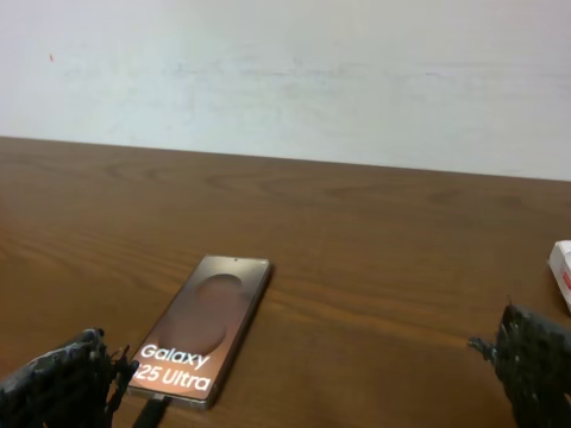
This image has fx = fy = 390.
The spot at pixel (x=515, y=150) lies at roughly fifty-three centimetres from the camera.
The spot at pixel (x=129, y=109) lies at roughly sixty-nine centimetres from the camera.
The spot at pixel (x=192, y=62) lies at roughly sixty-one centimetres from the camera.
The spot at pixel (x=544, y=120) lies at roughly fifty centimetres from the camera.
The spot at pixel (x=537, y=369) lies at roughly seven centimetres from the camera.
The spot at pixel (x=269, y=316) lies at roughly thirty-four centimetres from the camera.
